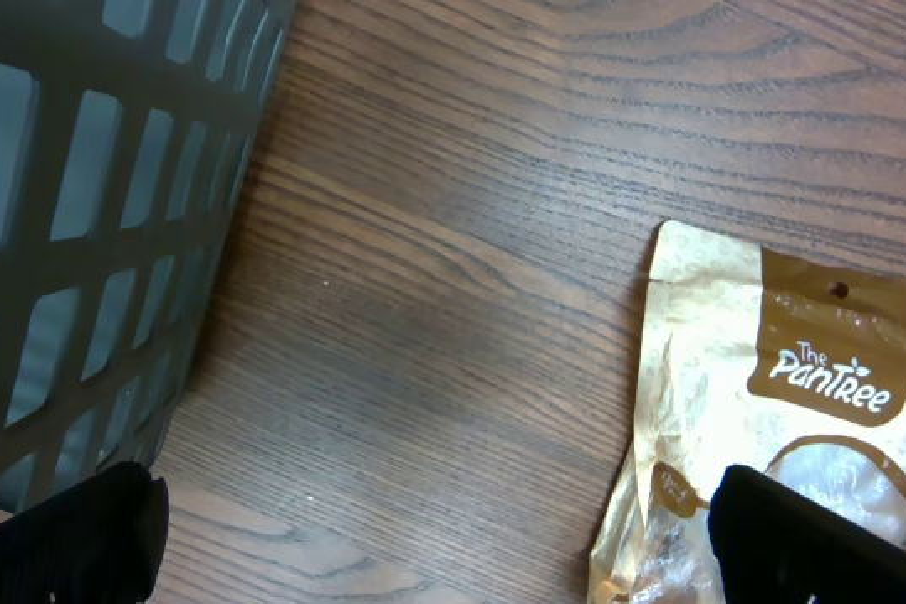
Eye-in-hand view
jaw alignment to the grey basket at (51, 366) (centimetres) ... 8 to the left, then 1 up
side offset the packet at (796, 385) (centimetres) ... 16 to the right
the grey basket at (51, 366) depth (centimetres) ... 12
range to the packet at (796, 385) (centimetres) ... 23
